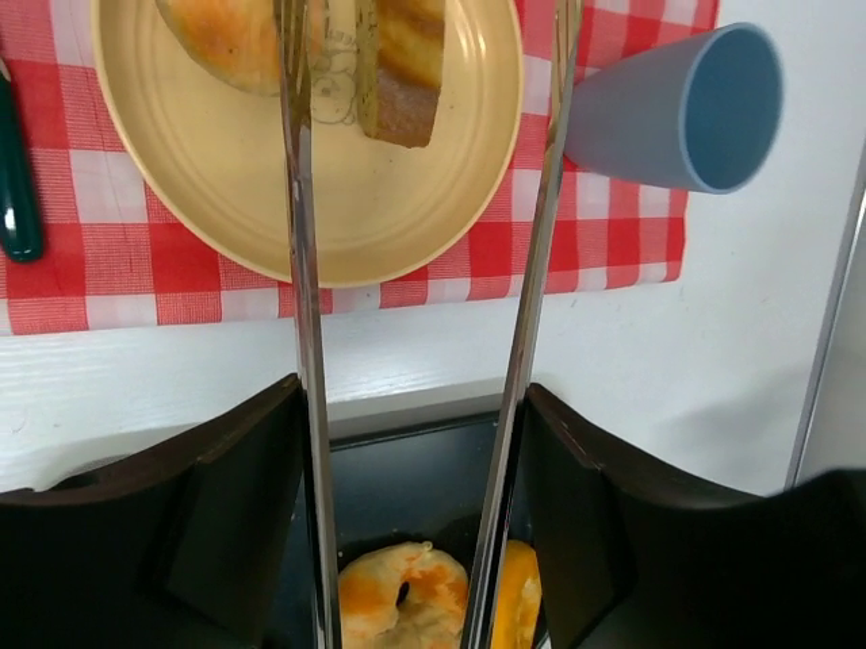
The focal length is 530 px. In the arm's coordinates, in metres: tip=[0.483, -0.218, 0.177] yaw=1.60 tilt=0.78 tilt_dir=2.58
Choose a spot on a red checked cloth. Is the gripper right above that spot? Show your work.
Red checked cloth: pixel (122, 264)
Spot straight below the gripper: (285, 298)
Offset right in the image ≈ -0.071 m
Offset up in the image ≈ 0.021 m
Image right, in the arm's axes = (cos(yaw), sin(yaw)) = (cos(1.60), sin(1.60)) = (-0.029, 1.000)
Image up, in the arm's axes = (-sin(yaw), cos(yaw)) = (-1.000, -0.029)
Move = offset right × image right + offset up × image up = -0.071 × (-0.029, 1.000) + 0.021 × (-1.000, -0.029) = (-0.019, -0.072) m
Target = tip + move = (0.483, -0.218) + (-0.019, -0.072) = (0.464, -0.290) m
Length of the move = √((-0.019)² + (-0.072)²) = 0.074 m
Lined up (within 0.02 m)? 0.074 ≥ 0.02, so no
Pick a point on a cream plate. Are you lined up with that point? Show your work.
Cream plate: pixel (395, 206)
Spot straight below the gripper: (285, 298)
Offset right in the image ≈ 0.062 m
Offset up in the image ≈ 0.045 m
Image right, in the arm's axes = (cos(yaw), sin(yaw)) = (cos(1.60), sin(1.60)) = (-0.029, 1.000)
Image up, in the arm's axes = (-sin(yaw), cos(yaw)) = (-1.000, -0.029)
Move = offset right × image right + offset up × image up = 0.062 × (-0.029, 1.000) + 0.045 × (-1.000, -0.029) = (-0.047, 0.061) m
Target = tip + move = (0.483, -0.218) + (-0.047, 0.061) = (0.436, -0.157) m
Length of the move = √((-0.047)² + 0.061²) = 0.077 m
Lined up (within 0.02 m)? 0.077 ≥ 0.02, so no
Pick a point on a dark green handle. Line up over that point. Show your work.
Dark green handle: pixel (22, 244)
Spot straight below the gripper: (285, 298)
Offset right in the image ≈ -0.106 m
Offset up in the image ≈ 0.032 m
Image right, in the arm's axes = (cos(yaw), sin(yaw)) = (cos(1.60), sin(1.60)) = (-0.029, 1.000)
Image up, in the arm's axes = (-sin(yaw), cos(yaw)) = (-1.000, -0.029)
Move = offset right × image right + offset up × image up = -0.106 × (-0.029, 1.000) + 0.032 × (-1.000, -0.029) = (-0.029, -0.107) m
Target = tip + move = (0.483, -0.218) + (-0.029, -0.107) = (0.454, -0.325) m
Length of the move = √((-0.029)² + (-0.107)²) = 0.111 m
Lined up before the move (within 0.02 m)? 0.111 ≥ 0.02, so no
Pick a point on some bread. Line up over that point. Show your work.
Bread: pixel (401, 33)
Spot straight below the gripper: (285, 298)
Offset right in the image ≈ 0.037 m
Offset up in the image ≈ 0.114 m
Image right, in the arm's axes = (cos(yaw), sin(yaw)) = (cos(1.60), sin(1.60)) = (-0.029, 1.000)
Image up, in the arm's axes = (-sin(yaw), cos(yaw)) = (-1.000, -0.029)
Move = offset right × image right + offset up × image up = 0.037 × (-0.029, 1.000) + 0.114 × (-1.000, -0.029) = (-0.115, 0.034) m
Target = tip + move = (0.483, -0.218) + (-0.115, 0.034) = (0.368, -0.184) m
Length of the move = √((-0.115)² + 0.034²) = 0.120 m
Lined up before the move (within 0.02 m)? 0.120 ≥ 0.02, so no
